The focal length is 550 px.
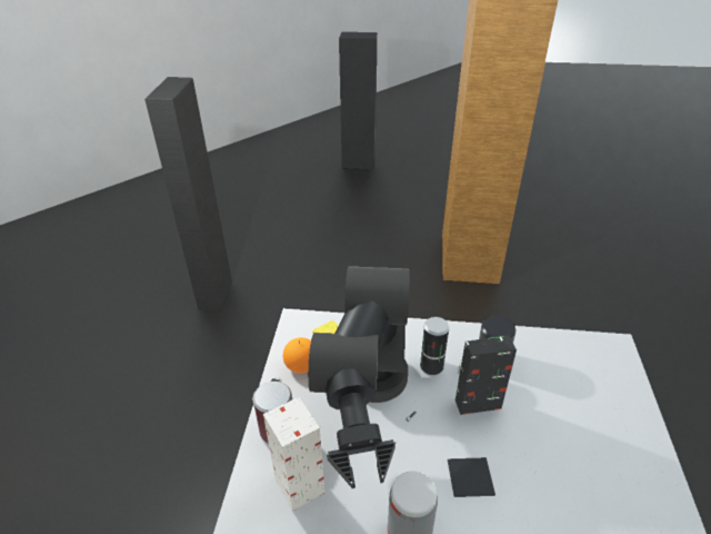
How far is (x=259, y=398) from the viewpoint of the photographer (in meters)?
1.04

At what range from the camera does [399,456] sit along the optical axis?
106.9 centimetres

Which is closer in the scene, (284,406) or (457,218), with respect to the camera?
(284,406)

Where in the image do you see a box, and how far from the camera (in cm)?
(484, 374), 107.0 cm

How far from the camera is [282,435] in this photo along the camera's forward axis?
0.88 metres

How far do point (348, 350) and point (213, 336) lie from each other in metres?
1.55

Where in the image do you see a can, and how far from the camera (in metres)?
(434, 345), 1.160 metres

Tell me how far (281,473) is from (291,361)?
28.5 centimetres

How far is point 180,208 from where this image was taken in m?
2.15

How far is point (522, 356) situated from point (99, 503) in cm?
144.0

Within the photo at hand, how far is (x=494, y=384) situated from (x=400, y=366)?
0.19 meters

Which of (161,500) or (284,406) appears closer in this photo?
(284,406)

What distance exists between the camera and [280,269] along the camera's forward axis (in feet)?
8.94

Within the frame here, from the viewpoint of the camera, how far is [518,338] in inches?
51.54

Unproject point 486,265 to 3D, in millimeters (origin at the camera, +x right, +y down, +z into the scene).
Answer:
(606, -8, 2567)

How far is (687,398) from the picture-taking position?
2.11 metres

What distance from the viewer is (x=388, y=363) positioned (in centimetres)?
110.9

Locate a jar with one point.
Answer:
(412, 504)

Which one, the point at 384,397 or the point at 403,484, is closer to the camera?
the point at 403,484

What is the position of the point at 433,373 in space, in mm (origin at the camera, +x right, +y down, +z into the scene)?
(172, 233, 1215)
